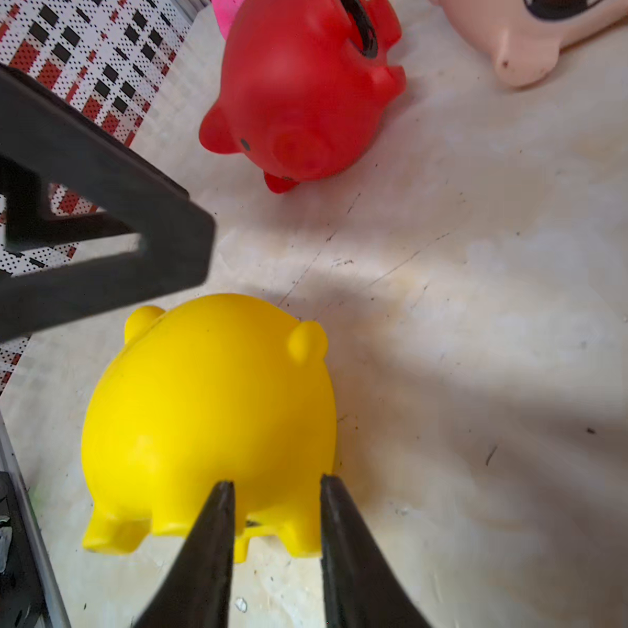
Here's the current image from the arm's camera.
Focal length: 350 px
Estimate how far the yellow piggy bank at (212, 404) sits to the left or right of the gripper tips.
For the yellow piggy bank at (212, 404): 2.1 cm to the left.

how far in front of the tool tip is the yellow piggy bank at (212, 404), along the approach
That'd be 2.8 cm.

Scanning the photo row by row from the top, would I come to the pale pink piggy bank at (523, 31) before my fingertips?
Yes.

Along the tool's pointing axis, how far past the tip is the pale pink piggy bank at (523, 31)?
Looks like 13.2 cm.

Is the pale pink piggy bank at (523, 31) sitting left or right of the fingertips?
Pretty sure it's right.

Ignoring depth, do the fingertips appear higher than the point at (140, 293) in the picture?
No.

